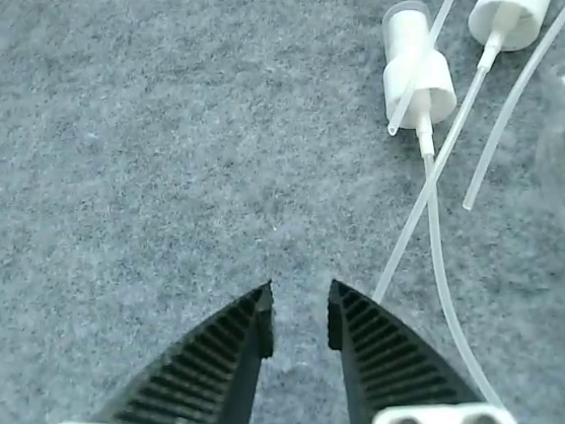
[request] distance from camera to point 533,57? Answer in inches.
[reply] About 6.1 in.
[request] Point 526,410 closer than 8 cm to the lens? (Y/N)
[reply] N.
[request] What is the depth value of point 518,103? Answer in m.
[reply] About 0.154 m.
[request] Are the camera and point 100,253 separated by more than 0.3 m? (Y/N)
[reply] N.
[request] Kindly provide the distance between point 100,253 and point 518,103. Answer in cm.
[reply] About 17.0 cm.
